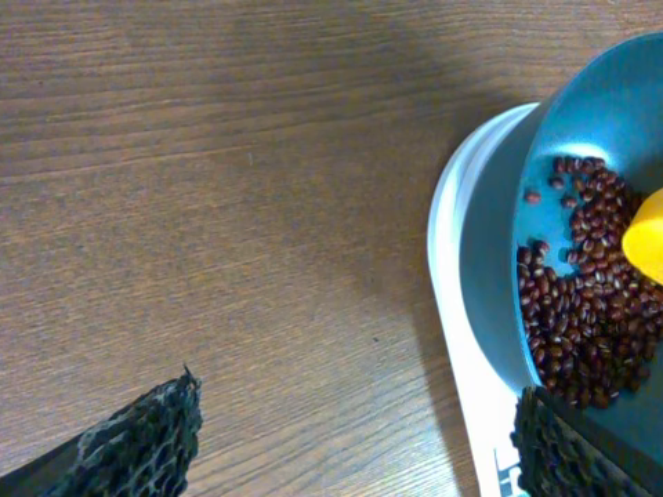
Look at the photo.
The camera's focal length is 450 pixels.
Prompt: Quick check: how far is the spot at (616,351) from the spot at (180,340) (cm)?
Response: about 21.1 cm

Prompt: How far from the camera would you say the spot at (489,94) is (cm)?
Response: about 25.0 cm

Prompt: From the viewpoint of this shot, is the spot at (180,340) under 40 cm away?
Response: yes

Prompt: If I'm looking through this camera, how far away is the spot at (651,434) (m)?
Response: about 0.192 m

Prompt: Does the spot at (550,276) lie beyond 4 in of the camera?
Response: yes

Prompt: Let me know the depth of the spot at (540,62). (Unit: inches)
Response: about 10.2 in

